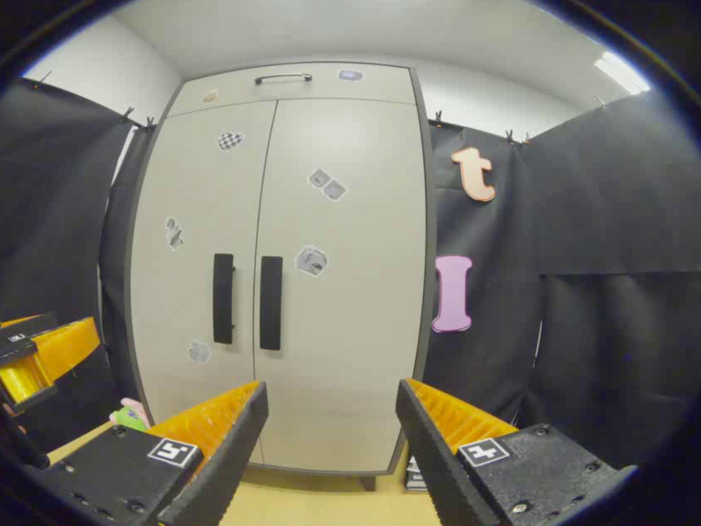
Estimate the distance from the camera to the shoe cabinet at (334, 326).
38.1 cm
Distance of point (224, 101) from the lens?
39.6 cm
